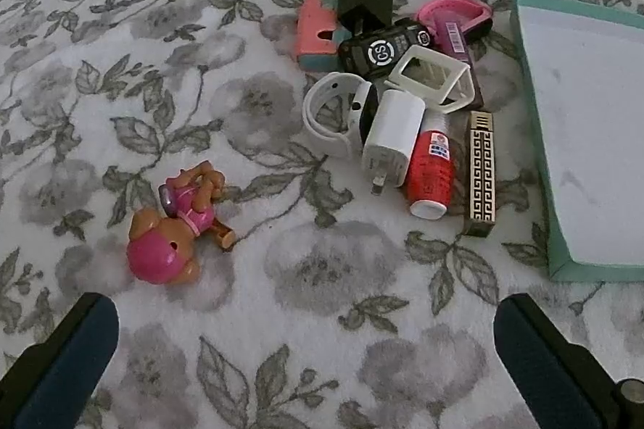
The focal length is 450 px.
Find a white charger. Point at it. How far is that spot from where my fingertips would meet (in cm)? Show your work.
Where the fingertips would meet: at (302, 286), depth ≈ 13.1 cm
White charger: at (394, 136), depth ≈ 24.6 cm
Forward = object depth - fingertip depth = 24.6 - 13.1 = 11.5 cm
Right of the fingertips ≈ 5.1 cm
Down from the fingertips ≈ -5.4 cm
Distance = √(forward² + right² + down²) = √(11.5² + 5.1² + (-5.4)²) = 13.7 cm
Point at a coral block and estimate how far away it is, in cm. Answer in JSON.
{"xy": [315, 26], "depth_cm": 33.2}
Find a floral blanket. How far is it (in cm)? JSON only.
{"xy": [233, 397], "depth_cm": 21.6}
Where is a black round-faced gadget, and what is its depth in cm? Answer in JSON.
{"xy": [378, 49], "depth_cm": 29.8}
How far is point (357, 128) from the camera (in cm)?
26.9
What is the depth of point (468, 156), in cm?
26.3
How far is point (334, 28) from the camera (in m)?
0.33
